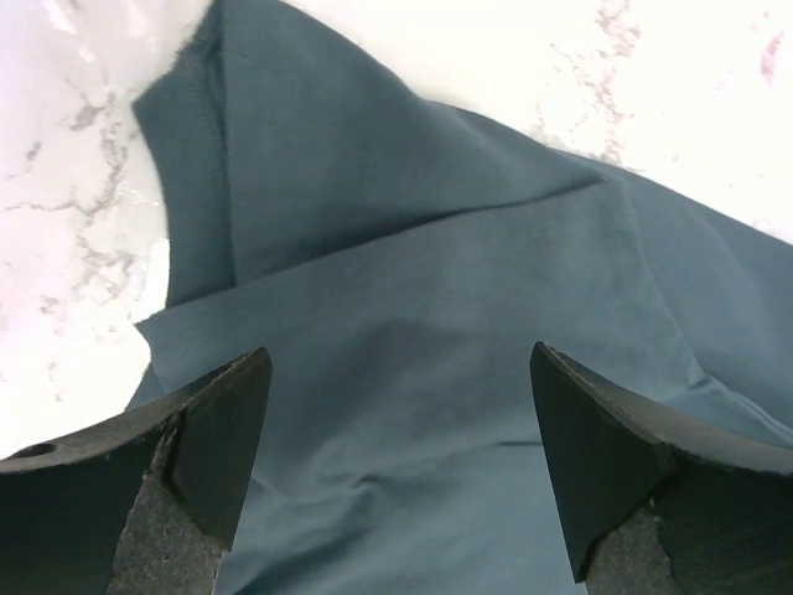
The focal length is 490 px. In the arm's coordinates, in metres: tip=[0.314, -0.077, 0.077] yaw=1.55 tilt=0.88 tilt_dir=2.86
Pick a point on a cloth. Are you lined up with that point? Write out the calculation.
Cloth: at (369, 232)
Going straight down, the gripper lands at: (366, 343)
Offset right in the picture ≈ 0.001 m
Offset up in the picture ≈ 0.043 m
Picture right, in the arm's axes = (cos(yaw), sin(yaw)) = (cos(1.55), sin(1.55)) = (0.021, 1.000)
Picture up, in the arm's axes = (-sin(yaw), cos(yaw)) = (-1.000, 0.021)
Move = offset right * picture right + offset up * picture up = 0.001 * (0.021, 1.000) + 0.043 * (-1.000, 0.021) = (-0.043, 0.002) m
New position = tip + move = (0.314, -0.077) + (-0.043, 0.002) = (0.271, -0.075) m
Length of the move = sqrt((-0.043)^2 + 0.002^2) = 0.043 m
Lined up (within 0.02 m)? 0.043 >= 0.02, so no
